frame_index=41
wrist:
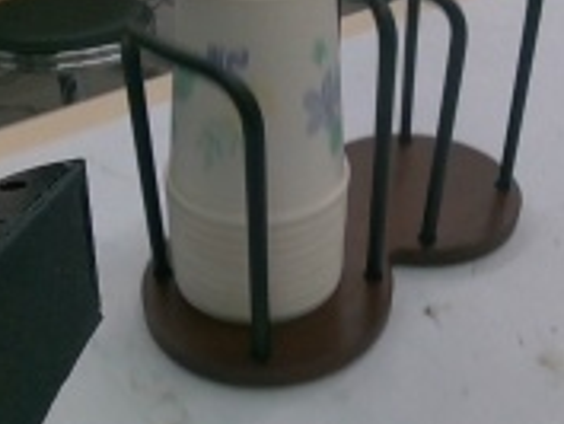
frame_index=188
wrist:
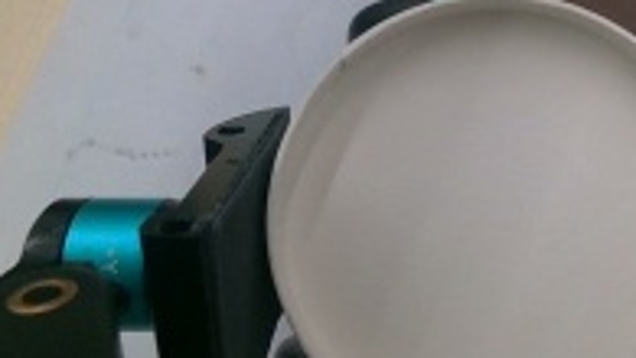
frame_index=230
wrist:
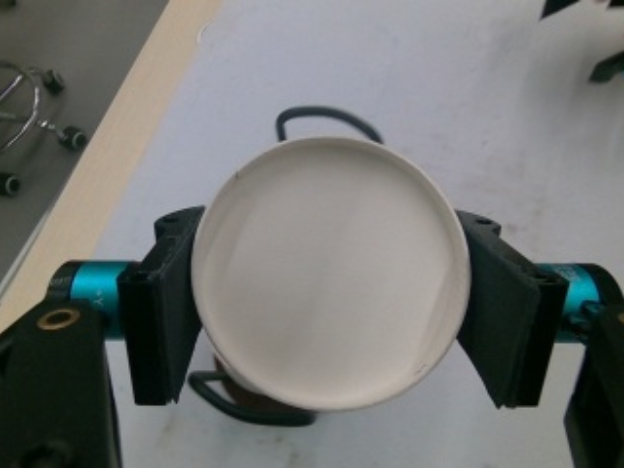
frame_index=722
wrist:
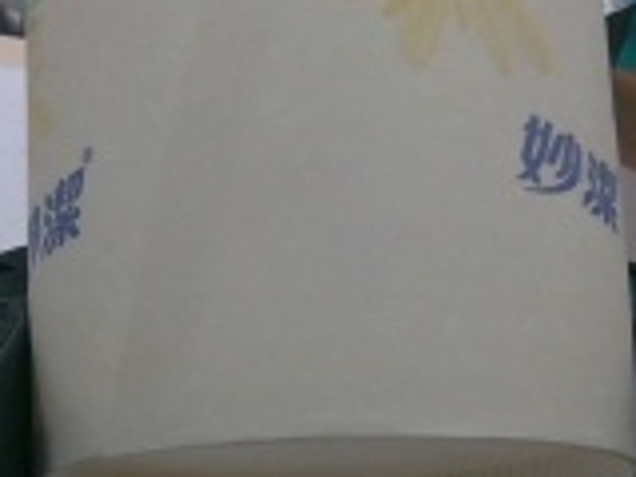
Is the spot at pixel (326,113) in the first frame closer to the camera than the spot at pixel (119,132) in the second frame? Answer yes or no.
yes
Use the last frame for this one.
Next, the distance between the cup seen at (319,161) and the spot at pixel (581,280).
2.2 cm
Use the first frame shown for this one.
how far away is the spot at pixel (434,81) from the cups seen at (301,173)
27.6 cm
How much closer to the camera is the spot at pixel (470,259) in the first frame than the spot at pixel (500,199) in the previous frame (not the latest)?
5.1 cm
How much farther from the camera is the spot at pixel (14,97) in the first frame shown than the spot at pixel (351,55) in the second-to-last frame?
140.5 cm
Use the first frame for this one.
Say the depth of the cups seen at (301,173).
24.2 cm
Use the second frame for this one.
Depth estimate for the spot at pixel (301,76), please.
27.8 cm
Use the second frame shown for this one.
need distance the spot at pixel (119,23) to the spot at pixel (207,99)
5.0 cm
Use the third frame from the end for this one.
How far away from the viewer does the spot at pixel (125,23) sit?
29.8 cm
